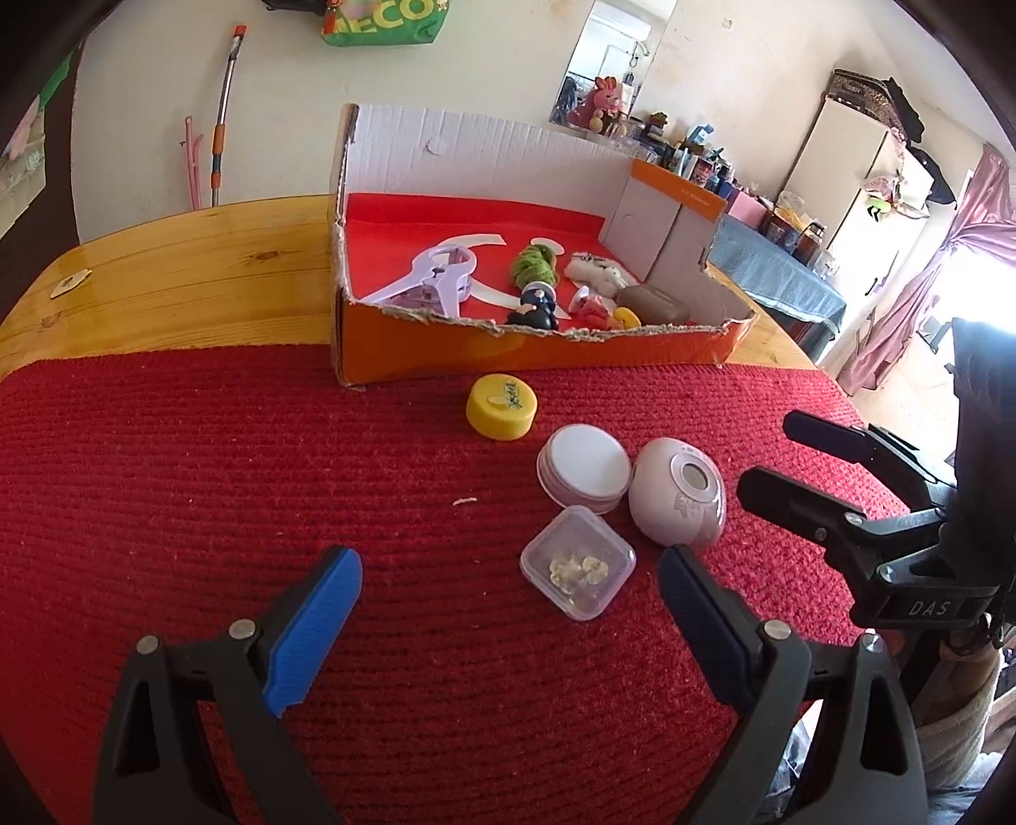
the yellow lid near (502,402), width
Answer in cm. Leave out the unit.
2.8
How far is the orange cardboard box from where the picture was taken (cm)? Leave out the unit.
29.7
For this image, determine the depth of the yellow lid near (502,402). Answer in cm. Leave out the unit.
16.3
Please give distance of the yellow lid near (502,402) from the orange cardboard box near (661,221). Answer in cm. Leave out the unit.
26.9
